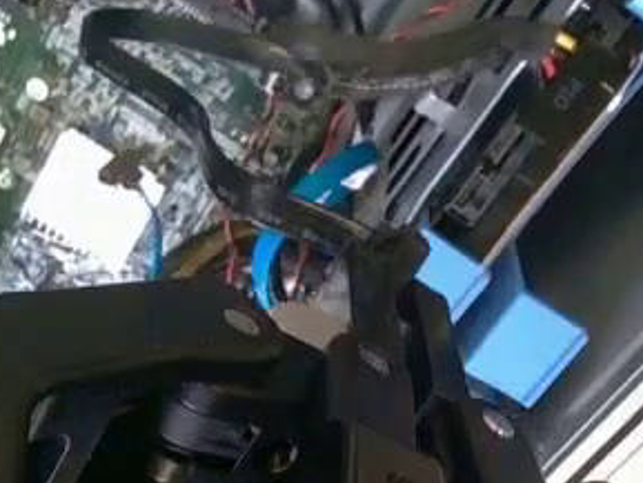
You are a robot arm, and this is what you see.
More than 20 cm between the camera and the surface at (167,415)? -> no
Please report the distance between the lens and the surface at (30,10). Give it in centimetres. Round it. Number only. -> 34
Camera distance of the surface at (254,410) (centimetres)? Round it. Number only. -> 11
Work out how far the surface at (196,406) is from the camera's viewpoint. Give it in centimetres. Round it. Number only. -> 11
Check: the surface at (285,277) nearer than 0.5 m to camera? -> yes
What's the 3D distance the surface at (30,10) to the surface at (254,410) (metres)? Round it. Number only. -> 0.28
